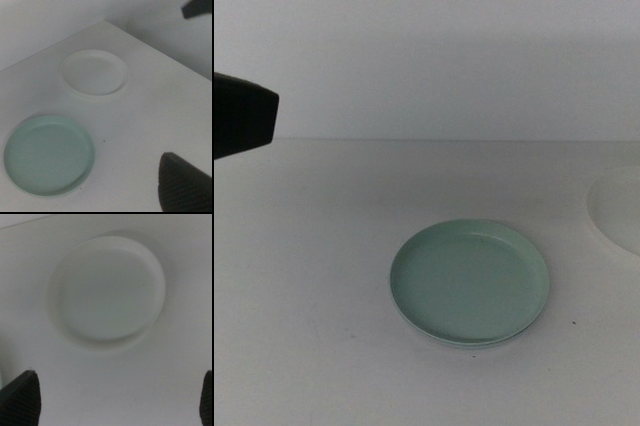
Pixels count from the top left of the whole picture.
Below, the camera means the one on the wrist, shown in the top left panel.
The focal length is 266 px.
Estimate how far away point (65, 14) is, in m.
0.77
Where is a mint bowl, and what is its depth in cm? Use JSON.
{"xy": [49, 154], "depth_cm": 56.0}
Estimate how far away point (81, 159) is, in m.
0.55
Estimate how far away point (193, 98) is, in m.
0.68
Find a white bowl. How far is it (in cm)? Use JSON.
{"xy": [93, 72], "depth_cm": 73.5}
